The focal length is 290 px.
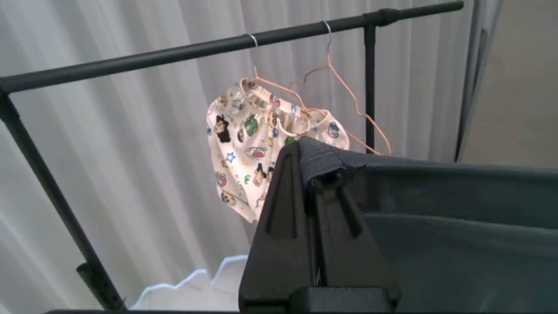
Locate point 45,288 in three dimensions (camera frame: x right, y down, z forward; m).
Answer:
(-0.993, 0.560, 1.209)

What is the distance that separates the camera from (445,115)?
1.632 metres

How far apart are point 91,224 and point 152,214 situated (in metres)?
0.233

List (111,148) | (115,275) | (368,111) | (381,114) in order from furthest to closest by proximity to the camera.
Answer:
(381,114) > (115,275) > (111,148) > (368,111)

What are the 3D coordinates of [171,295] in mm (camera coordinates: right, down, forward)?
(-512, 667, 1372)

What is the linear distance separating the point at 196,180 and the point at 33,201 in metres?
0.602

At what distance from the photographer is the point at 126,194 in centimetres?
117.8

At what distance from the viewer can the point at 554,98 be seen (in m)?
1.116

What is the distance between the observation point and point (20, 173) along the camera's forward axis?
1012 mm

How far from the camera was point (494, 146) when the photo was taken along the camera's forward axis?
1355 mm

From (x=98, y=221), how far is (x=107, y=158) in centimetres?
29.0

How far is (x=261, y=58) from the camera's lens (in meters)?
1.138

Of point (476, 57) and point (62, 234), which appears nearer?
point (62, 234)

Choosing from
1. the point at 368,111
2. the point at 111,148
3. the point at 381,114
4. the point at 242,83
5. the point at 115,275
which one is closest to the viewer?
the point at 242,83

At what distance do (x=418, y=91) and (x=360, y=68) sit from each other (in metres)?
0.409

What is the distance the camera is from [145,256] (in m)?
1.322

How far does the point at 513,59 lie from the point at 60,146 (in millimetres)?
1862

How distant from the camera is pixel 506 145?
130.3 cm

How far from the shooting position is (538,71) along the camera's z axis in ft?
3.755

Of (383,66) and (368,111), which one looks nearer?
(368,111)

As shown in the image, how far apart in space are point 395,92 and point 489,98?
0.427 m

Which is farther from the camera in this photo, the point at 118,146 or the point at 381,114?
the point at 381,114

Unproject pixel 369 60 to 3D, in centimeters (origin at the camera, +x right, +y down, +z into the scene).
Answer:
(21.0, -22.2, 64.3)
